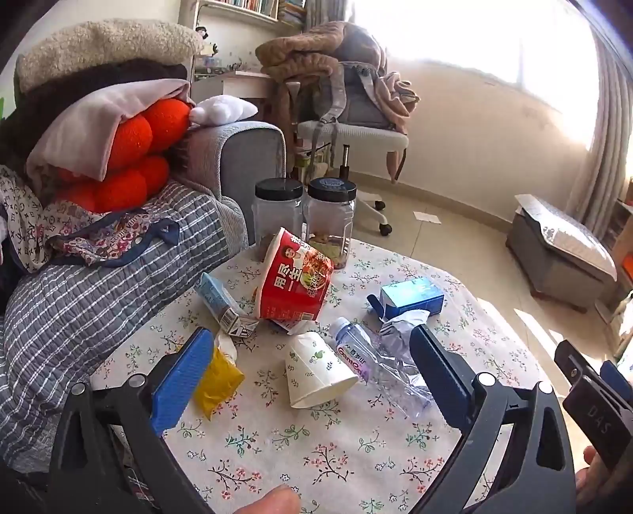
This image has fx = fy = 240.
Prompt: distance from camera to the surface at (429, 429)? Give it in cm.
Response: 21.7 cm

Prompt: The surface at (159, 371) vs the surface at (458, 346), which is nearer the lens?
Response: The surface at (159, 371)

Prompt: Need depth of the surface at (168, 249) from the camera. Give it in cm.
Response: 37.5 cm

Prompt: Is the surface at (121, 355) nearer the camera than the surface at (410, 79) is?
Response: Yes

Prompt: Where along the depth axis is the surface at (445, 102), counting from the camera? Give it in cm.
Response: 115.2 cm

Prompt: What's the as-the-crow-flies distance from the surface at (445, 102) to the surface at (121, 355)? Give it in cm.
Response: 189.1 cm

